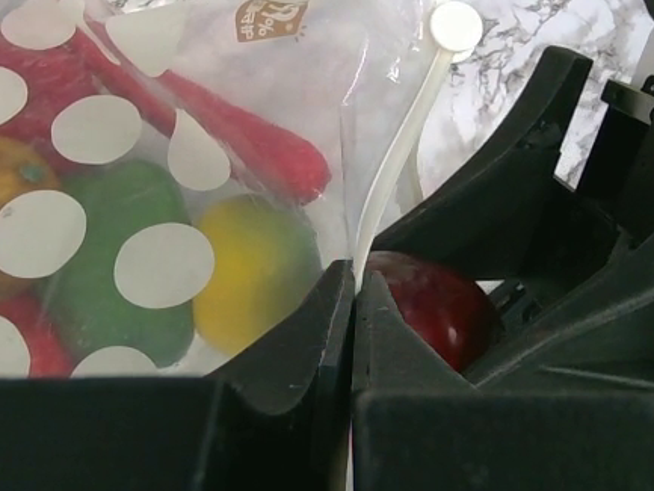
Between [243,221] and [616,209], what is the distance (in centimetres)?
13.0

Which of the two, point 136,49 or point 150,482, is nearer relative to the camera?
point 150,482

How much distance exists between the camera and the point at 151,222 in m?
0.172

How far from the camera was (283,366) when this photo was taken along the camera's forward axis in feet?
0.278

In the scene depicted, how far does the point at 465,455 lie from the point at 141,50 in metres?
0.203

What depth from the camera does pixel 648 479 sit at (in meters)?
0.029

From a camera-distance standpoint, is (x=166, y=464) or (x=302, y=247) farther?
(x=302, y=247)

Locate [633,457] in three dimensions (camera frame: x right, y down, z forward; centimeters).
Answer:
(1.6, 1.1, 3.0)

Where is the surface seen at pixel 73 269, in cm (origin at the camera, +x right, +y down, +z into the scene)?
(-7.0, 0.6, 17.0)

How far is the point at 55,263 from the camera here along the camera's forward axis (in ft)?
0.562

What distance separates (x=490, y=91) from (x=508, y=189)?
0.930 feet

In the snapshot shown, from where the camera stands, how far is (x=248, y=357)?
0.090 meters

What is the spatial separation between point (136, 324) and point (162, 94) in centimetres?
7.4

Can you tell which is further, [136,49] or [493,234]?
[493,234]

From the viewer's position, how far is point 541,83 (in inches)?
8.75

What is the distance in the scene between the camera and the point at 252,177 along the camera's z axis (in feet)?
0.577

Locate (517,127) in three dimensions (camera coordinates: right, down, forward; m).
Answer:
(0.074, -0.046, 0.221)

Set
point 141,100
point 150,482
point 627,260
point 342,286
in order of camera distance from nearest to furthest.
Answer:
point 150,482 < point 342,286 < point 627,260 < point 141,100

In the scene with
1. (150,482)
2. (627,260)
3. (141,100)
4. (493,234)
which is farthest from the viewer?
(493,234)

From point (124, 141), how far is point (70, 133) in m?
0.018

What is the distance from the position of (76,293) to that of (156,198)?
0.110 feet

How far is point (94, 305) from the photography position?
0.546 ft

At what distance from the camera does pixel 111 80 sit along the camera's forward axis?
196 mm
